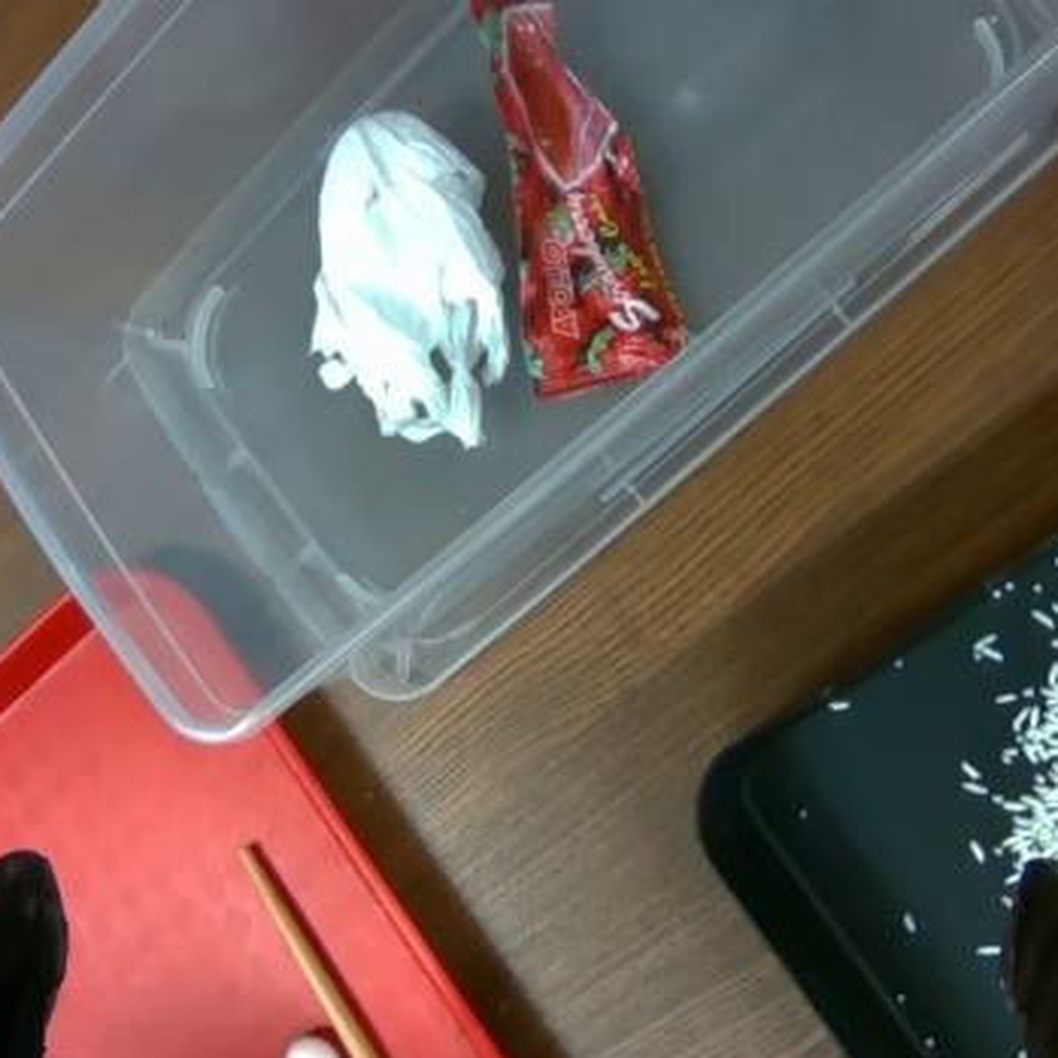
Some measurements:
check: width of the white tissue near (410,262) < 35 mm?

No

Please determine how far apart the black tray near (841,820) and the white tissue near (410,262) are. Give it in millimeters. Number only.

223

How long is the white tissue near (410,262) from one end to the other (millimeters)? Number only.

101

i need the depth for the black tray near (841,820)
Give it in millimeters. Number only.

306

